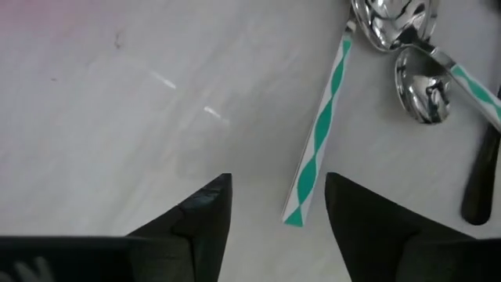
[request] is the spoon @ (421, 77) thinner than 70 mm across
Return a boolean.
[reply] True
[request] How long is the spoon @ (421, 77) please in millimetres? No need to be exact.
[reply] 44 mm.
[request] How far away from the viewer does the spoon @ (421, 77) sit in millimetres? No need to be exact.
[reply] 155 mm.
[request] Tell me the distance from the viewpoint to the teal-striped handle @ (307, 175). [millimetres] No need to be exact.
[reply] 159 mm.
